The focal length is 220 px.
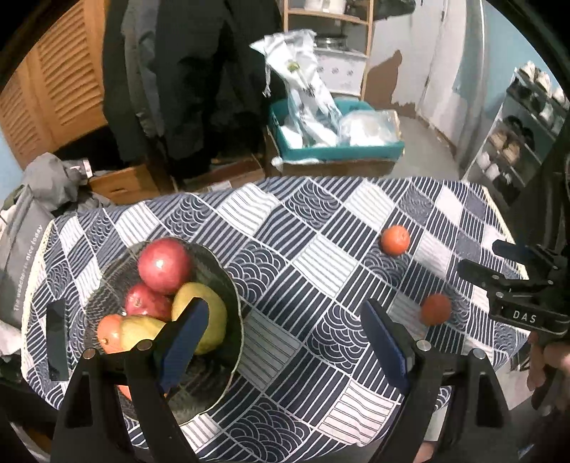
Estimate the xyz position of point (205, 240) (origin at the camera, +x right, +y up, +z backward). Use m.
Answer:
(-0.115, -0.001, -0.307)

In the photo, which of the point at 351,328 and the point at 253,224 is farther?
the point at 253,224

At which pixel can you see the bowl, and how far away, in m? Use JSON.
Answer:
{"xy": [228, 281], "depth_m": 0.231}

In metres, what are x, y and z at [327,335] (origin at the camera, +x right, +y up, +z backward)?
(0.052, -0.113, -0.239)

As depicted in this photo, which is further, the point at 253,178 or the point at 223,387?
the point at 253,178

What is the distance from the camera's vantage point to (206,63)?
0.349 metres

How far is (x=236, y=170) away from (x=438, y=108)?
1.696 meters

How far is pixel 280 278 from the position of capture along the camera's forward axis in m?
0.264

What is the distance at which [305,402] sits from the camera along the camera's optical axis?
7.29 inches

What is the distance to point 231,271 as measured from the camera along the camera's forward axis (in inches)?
11.26

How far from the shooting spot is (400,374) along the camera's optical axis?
0.061 m

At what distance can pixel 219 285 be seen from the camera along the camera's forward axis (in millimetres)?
240

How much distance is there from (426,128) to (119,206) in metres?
2.027

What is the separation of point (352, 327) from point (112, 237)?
41.1 cm

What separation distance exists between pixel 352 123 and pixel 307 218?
364mm

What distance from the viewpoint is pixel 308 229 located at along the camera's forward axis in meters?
0.319

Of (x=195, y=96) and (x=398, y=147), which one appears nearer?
(x=195, y=96)

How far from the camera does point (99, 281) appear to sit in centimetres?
26.7
